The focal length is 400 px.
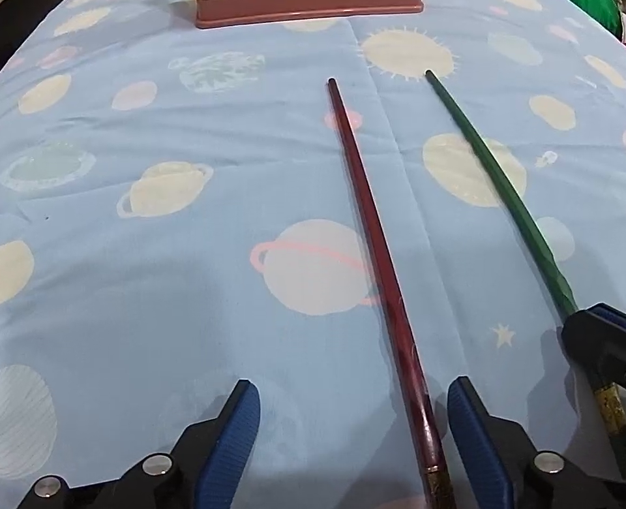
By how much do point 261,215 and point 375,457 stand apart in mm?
102

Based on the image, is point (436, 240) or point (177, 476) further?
point (436, 240)

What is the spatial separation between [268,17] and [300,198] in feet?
0.60

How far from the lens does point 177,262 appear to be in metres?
0.15

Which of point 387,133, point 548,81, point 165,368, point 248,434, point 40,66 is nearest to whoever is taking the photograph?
point 248,434

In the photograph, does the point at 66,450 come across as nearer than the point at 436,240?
Yes

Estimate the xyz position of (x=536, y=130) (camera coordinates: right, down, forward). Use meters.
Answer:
(0.128, -0.075, 0.200)

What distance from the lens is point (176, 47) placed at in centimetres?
24.4

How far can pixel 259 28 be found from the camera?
25.6cm

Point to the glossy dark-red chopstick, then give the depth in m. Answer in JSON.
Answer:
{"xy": [383, 275], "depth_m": 0.146}

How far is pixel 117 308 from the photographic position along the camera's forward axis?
0.460 feet

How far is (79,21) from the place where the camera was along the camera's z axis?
0.30 m

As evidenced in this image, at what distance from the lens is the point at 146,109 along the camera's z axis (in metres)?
0.20

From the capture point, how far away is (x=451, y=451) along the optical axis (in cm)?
11.2

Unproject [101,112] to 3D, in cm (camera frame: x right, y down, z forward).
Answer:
(-12.8, -8.6, 20.6)

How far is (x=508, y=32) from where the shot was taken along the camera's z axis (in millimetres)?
273

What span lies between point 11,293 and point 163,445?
4.03 inches

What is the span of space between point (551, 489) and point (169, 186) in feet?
0.58

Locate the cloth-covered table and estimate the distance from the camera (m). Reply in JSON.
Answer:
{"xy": [89, 262], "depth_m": 0.151}
